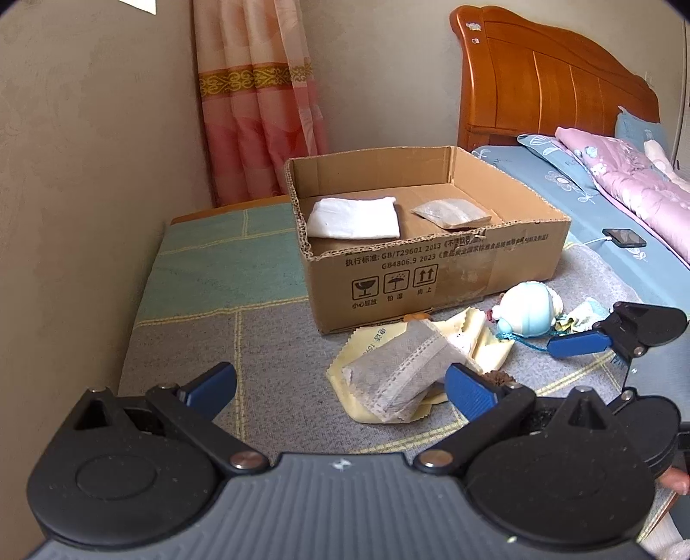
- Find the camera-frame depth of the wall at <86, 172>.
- 22.3 centimeters
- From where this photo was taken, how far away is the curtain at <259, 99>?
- 69.4 centimeters
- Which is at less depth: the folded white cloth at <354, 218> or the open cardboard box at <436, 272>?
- the open cardboard box
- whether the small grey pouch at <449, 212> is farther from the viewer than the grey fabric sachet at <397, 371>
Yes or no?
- yes
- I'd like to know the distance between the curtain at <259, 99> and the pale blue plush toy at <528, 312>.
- 77.2 centimeters
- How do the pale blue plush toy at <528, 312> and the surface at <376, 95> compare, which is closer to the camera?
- the pale blue plush toy at <528, 312>
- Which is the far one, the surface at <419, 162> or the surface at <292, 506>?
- the surface at <419, 162>
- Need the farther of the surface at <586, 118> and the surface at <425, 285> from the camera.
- the surface at <586, 118>
